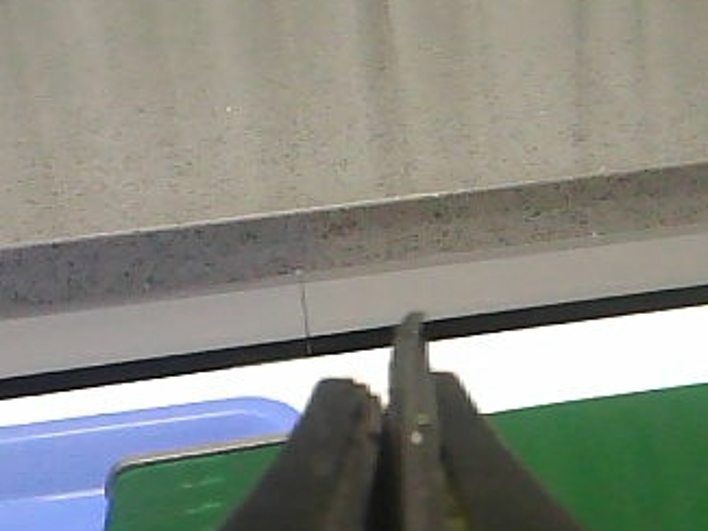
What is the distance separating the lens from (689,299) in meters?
0.64

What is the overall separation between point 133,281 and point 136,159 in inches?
4.66

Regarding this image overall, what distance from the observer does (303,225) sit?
594mm

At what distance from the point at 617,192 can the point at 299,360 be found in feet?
0.69

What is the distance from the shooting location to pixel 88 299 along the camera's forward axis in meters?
0.60

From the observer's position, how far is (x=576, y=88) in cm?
74.4

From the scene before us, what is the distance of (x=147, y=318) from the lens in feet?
2.02

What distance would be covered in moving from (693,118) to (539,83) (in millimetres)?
133

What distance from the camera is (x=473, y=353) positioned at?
0.62 m

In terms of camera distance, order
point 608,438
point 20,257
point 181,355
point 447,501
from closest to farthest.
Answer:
point 447,501
point 608,438
point 20,257
point 181,355

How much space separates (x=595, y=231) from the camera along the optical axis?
611mm

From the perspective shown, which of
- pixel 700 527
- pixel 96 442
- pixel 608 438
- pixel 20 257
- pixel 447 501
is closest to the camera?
pixel 447 501

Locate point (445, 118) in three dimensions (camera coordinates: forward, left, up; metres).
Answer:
(0.714, -0.062, 0.099)

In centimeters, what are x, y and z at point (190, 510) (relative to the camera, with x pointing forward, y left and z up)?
(41.9, 6.2, -9.3)

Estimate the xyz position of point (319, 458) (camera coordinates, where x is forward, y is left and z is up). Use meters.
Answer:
(0.098, 0.003, -0.017)

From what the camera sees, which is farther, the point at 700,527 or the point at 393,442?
the point at 700,527

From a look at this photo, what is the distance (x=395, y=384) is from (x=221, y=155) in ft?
1.89

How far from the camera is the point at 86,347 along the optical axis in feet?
2.03

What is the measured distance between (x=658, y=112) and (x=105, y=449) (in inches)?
15.69

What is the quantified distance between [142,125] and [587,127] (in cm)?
30.8

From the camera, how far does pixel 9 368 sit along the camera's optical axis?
0.62 metres

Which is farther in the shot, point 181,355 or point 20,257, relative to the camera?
point 181,355

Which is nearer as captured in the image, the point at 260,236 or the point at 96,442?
the point at 96,442
